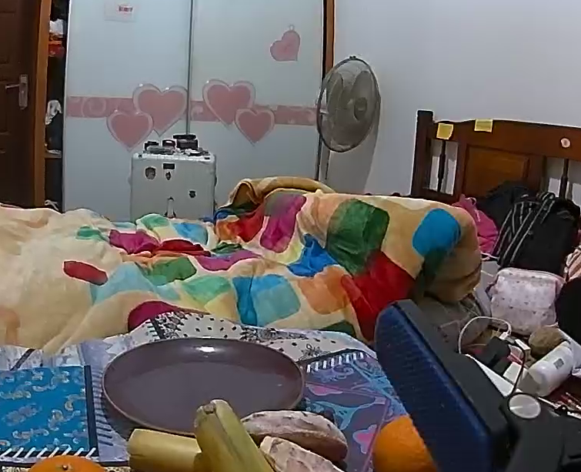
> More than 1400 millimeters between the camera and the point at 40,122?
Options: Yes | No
Yes
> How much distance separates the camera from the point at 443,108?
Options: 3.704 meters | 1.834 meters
1.834 meters
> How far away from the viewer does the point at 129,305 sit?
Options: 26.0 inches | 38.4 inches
26.0 inches
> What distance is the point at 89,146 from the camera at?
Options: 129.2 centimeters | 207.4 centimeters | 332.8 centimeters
207.4 centimeters
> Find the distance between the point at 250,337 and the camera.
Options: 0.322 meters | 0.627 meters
0.627 meters
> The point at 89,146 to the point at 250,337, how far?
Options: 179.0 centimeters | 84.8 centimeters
179.0 centimeters
